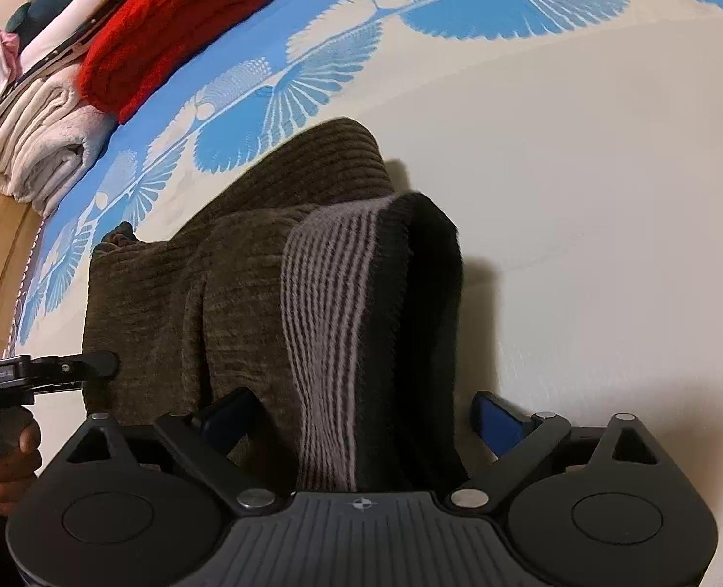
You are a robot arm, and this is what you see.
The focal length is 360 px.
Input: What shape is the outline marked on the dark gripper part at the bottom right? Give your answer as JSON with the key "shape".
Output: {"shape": "oval"}
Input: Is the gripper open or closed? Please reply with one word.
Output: Open
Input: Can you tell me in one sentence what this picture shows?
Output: A black robotic gripper is positioned over a dark, ribbed piece of fabric on a pale surface with a blue fan-like pattern, with more folded textiles in the background.
Input: Say the depth of the red knit @ (173, 47).
Output: 620 mm
Input: How far is the spot at pixel (476, 244) from me, looking through this camera?
Output: 172 mm
